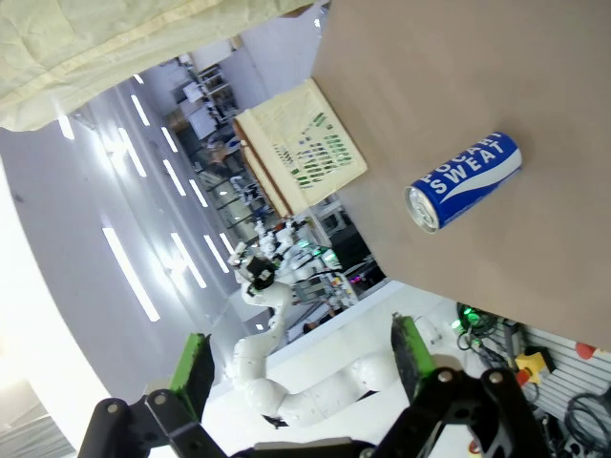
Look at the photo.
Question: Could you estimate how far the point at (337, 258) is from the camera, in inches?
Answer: about 134.9 inches

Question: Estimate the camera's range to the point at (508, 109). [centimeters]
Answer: about 28.9 centimeters

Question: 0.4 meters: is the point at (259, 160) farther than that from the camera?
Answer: yes

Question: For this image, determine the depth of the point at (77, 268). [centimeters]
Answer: about 233.8 centimeters

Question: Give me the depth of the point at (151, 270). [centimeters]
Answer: about 386.1 centimeters

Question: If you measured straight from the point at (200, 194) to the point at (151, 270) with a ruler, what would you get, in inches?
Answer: about 89.3 inches

